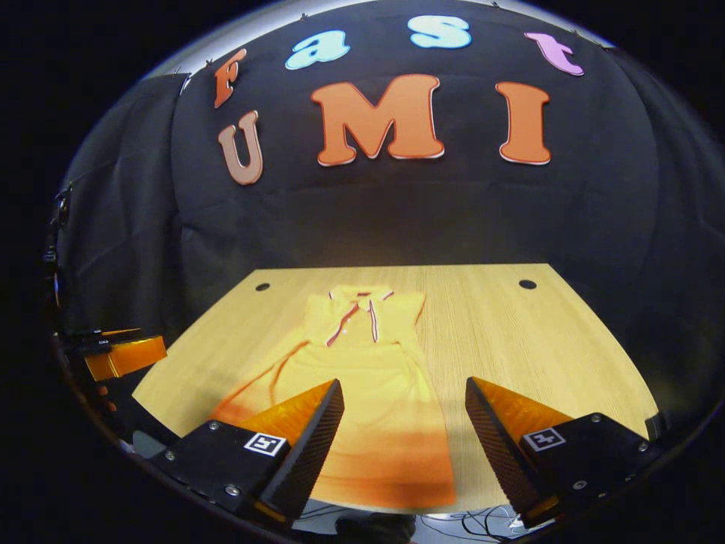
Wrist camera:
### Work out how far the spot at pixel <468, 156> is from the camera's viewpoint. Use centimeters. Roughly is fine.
55

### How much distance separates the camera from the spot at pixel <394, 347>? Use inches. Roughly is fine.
17

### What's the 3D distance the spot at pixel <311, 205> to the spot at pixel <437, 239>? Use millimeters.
421

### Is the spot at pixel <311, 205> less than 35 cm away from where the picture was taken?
no

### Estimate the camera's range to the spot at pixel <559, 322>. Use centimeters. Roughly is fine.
40

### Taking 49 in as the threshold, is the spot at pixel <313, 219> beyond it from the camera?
no

